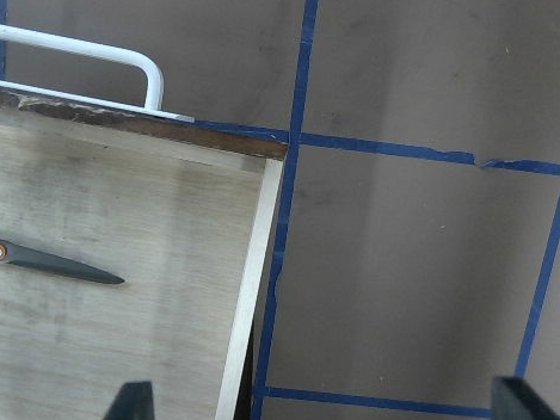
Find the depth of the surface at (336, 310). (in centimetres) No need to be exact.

50 centimetres.

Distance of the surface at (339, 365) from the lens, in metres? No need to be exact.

0.52 metres.

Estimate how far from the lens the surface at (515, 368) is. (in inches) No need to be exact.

20 inches.

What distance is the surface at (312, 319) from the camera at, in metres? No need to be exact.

0.50 metres.

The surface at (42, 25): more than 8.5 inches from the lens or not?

Yes.

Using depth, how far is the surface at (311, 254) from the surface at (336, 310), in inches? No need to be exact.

2 inches.

